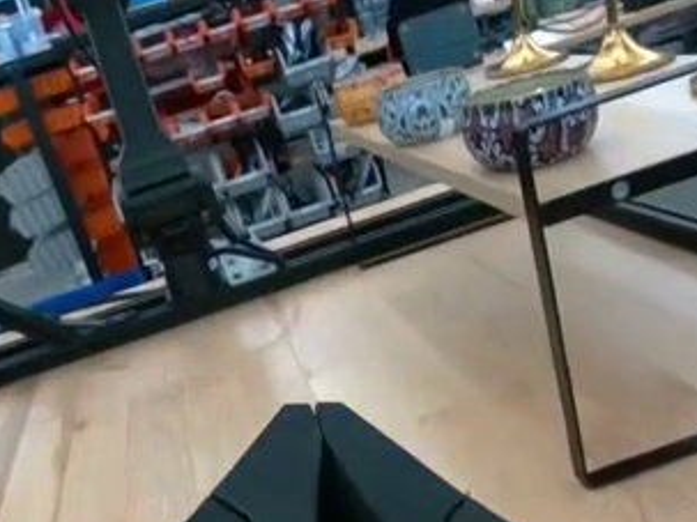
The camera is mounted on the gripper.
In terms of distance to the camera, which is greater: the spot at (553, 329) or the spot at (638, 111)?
Probably the spot at (638, 111).
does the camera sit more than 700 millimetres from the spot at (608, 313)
no
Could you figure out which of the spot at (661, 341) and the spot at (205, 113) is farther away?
The spot at (205, 113) is more distant.
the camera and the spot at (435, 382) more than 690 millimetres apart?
no
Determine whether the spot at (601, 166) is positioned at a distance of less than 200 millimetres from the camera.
no
